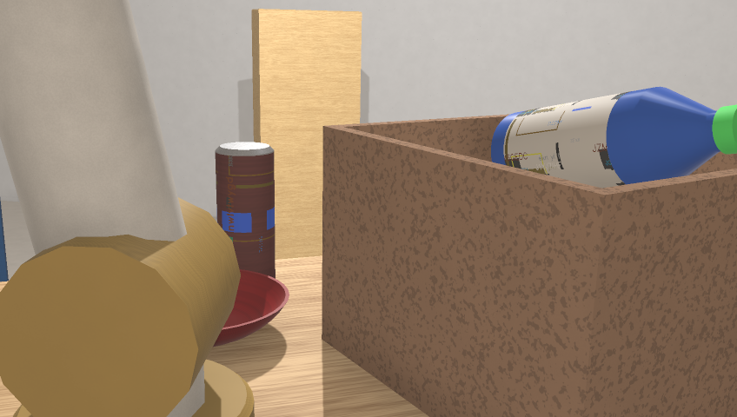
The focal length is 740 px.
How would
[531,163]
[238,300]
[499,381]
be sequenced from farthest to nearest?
[238,300] → [531,163] → [499,381]

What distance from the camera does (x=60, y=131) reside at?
0.345m

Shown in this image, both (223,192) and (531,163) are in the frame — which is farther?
(223,192)

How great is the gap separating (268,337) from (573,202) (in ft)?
1.029

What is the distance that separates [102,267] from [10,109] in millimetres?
85

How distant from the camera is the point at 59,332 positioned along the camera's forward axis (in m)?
0.351

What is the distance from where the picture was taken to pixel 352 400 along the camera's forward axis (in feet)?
1.624

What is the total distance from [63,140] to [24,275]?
0.065m

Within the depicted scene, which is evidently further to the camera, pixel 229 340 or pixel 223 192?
pixel 223 192

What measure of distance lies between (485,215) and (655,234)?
0.291 feet

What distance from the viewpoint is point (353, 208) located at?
527mm

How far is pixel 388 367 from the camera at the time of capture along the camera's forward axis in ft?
1.677

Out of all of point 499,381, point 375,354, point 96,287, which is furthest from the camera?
point 375,354

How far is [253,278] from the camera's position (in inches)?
25.64

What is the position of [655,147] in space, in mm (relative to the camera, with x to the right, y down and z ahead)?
(185, -39, 479)

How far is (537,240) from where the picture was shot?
378mm

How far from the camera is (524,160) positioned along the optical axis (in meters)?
0.568

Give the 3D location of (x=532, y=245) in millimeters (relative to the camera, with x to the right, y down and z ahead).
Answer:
(84, 19, 382)

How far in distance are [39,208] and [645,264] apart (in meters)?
0.296

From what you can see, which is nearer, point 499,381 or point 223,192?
point 499,381

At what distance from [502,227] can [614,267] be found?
0.216 feet

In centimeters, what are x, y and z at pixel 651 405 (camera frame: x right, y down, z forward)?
(15.1, 10.5, 39.7)

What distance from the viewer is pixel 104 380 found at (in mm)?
357
